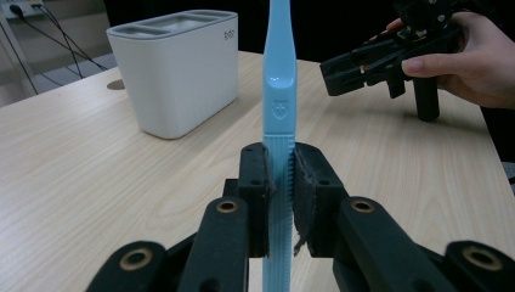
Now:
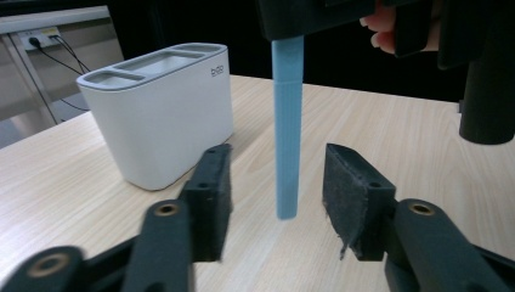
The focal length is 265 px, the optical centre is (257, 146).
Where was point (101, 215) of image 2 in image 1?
[123, 158]
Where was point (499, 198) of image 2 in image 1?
[463, 151]
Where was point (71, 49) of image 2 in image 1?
[55, 20]
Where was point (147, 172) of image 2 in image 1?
[165, 121]
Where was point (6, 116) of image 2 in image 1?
out of view
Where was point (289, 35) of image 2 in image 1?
moved
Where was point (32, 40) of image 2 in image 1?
[13, 8]
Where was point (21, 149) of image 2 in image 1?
[31, 104]
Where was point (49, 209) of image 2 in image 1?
[73, 153]
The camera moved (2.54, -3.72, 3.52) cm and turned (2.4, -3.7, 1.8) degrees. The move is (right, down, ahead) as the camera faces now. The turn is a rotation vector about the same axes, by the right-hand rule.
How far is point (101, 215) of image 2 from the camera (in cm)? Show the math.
Match in image 1: (123, 158)
Lens distortion: small
Without the rotation = (123, 158) rotated by (-2.4, 3.7, -1.8) degrees = (144, 172)
Disparity in x = 144 - 101 = 43 px
Pixels from centre = 144 - 257 = -113 px
Depth = (focal length * move right - pixels from centre * move ahead) / disparity = (265 * 2.54 - (-113) * 3.52) / 43 = (673.1 - (-397.76)) / 43 = 1070.86 / 43 = 24.9 cm
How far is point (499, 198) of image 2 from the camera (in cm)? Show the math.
Match in image 1: (463, 151)
Lens distortion: small
Without the rotation = (463, 151) rotated by (-2.4, 3.7, -1.8) degrees = (492, 156)
Disparity in y = 156 - 198 = -42 px
Pixels from centre = 156 - 146 = 10 px
Depth = (focal length * move down - pixels from centre * move ahead) / disparity = (265 * (-3.72) - 10 * 3.52) / (-42) = (-985.8 - 35.2) / (-42) = -1021 / (-42) = 24.3 cm
